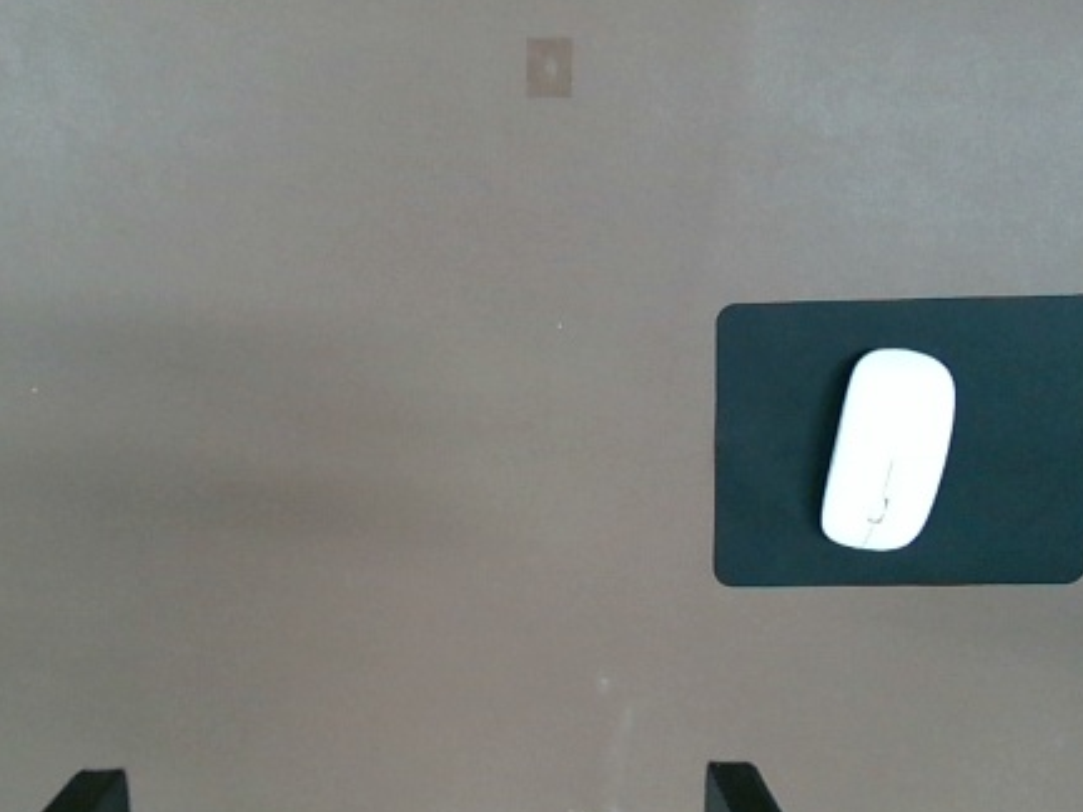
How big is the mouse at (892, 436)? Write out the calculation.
True span ~ 10.8 cm
Edges: (869, 548), (911, 352)
Apparent span = sqrt((911 - 869)**2 + (548 - 352)**2) = 200 px
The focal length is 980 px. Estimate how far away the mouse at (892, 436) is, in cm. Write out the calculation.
Distance from the camera = focal length * true span / apparent span = 980 * 10.8 / 200 = 52.9 cm
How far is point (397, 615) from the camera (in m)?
0.577
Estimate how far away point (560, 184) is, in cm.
52.3
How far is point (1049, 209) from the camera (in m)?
0.506
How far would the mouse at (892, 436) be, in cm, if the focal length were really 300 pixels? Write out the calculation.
Distance from the camera = focal length * true span / apparent span = 300 * 10.8 / 200 = 16.2 cm
